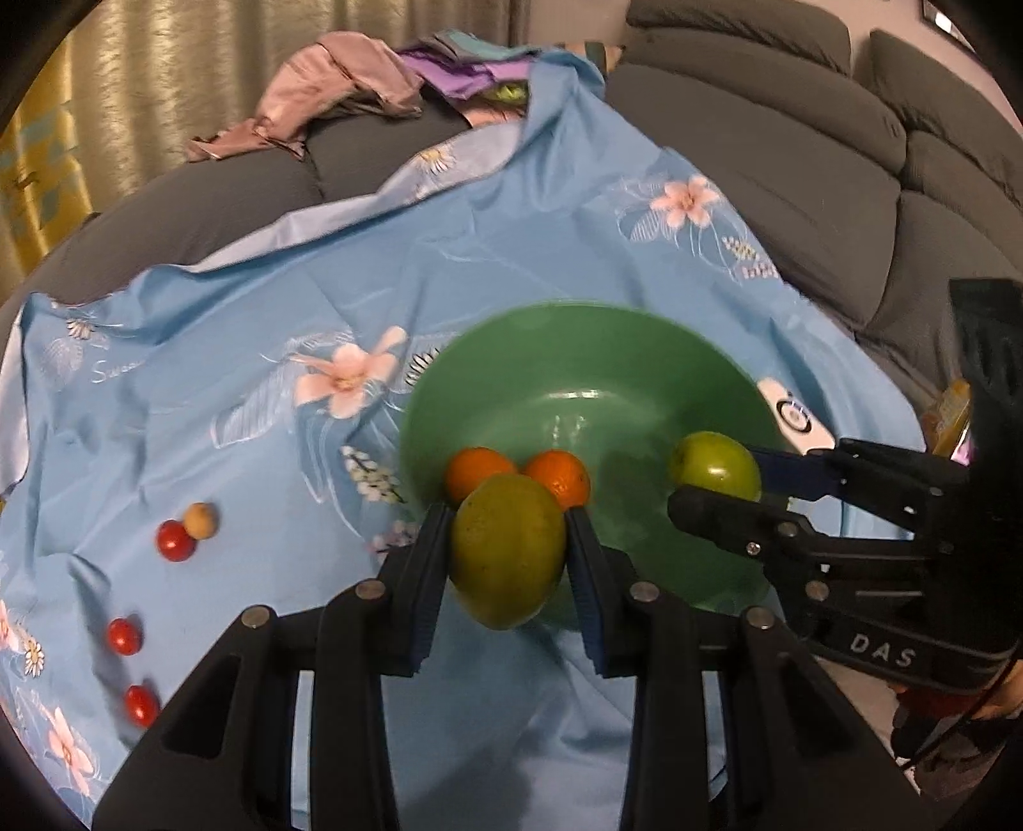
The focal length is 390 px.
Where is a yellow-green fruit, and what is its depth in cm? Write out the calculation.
Pixel: (509, 526)
Edges: (451, 549), (564, 554)
Span in the image = √((564 − 451)² + (554 − 549)²) = 113 px
True span ≈ 3.1 cm
Distance = focal length × true span / span in the image = 390 × 3.1 / 113 = 10.7 cm
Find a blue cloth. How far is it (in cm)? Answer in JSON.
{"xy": [222, 417], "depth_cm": 24.2}
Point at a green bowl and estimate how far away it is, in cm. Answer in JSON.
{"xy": [609, 385], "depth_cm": 28.5}
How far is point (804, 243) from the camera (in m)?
0.467
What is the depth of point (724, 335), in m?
0.380
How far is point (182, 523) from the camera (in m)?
0.199
